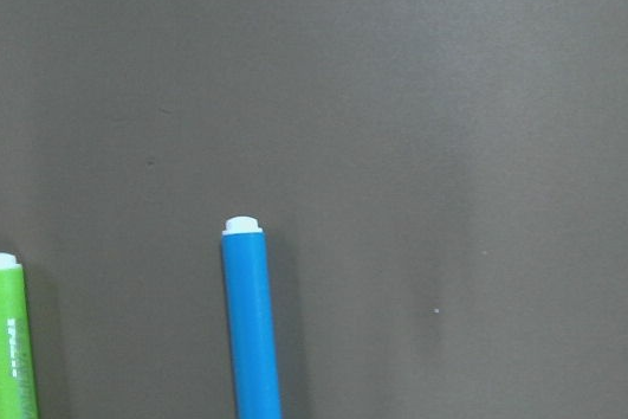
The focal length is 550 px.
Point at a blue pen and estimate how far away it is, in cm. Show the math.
Position in the image: (244, 244)
Edges: (233, 363), (275, 359)
Size in pixels = √((275 − 233)² + (363 − 359)²) = 42 px
Real size ≈ 1.5 cm
Distance from the camera = focal length × real size / size in pixels = 550 × 1.5 / 42 = 19.6 cm
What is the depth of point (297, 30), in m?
0.215
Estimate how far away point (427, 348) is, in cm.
20.8
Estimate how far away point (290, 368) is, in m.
0.209
